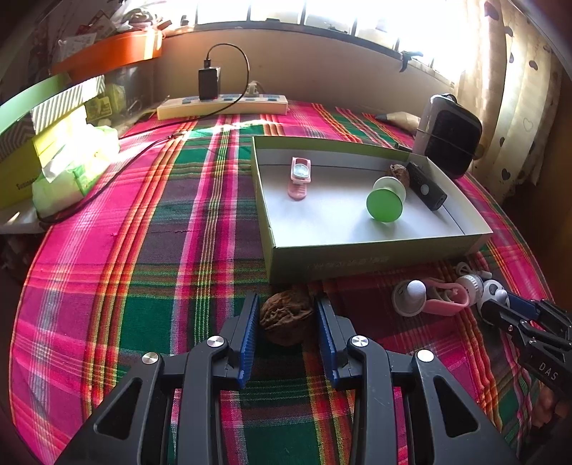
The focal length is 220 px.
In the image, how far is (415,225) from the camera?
195mm

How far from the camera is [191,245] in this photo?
5.92 inches

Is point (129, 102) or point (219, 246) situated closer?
point (219, 246)

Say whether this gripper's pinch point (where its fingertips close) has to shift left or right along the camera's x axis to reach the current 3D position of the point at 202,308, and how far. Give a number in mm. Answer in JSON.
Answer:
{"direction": "left", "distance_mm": 50}

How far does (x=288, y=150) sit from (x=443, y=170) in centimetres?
27.5

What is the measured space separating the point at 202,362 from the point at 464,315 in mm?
196

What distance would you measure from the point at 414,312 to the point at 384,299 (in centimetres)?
2.4

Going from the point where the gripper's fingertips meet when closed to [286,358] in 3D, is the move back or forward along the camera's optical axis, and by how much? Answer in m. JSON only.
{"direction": "back", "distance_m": 0.021}

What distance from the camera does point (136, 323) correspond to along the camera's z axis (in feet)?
0.351

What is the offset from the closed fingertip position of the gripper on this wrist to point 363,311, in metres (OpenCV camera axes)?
(0.050, 0.009, 0.002)

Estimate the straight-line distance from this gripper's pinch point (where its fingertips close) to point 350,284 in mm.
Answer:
47

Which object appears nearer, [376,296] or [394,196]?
[376,296]

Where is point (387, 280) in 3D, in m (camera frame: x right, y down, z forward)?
(0.075, 0.027, 0.149)

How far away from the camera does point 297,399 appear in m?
0.095

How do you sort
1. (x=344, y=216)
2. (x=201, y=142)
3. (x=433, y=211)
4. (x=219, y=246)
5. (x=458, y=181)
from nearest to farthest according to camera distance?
(x=219, y=246) → (x=344, y=216) → (x=433, y=211) → (x=201, y=142) → (x=458, y=181)

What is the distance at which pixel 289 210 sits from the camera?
182 millimetres

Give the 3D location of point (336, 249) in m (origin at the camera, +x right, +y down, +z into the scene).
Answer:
(0.028, 0.003, 0.117)

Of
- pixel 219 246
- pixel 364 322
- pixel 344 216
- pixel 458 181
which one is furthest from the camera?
pixel 458 181

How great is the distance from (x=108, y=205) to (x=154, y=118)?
0.291 metres

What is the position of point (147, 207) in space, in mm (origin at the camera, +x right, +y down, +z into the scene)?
(-126, -33, 170)

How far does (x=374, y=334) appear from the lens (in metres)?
0.122

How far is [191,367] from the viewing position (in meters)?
0.061

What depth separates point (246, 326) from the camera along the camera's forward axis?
0.292ft

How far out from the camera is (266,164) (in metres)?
0.223

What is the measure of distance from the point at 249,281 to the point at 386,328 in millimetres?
95

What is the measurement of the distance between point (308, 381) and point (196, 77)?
64.2 cm

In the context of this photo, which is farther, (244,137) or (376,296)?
(244,137)
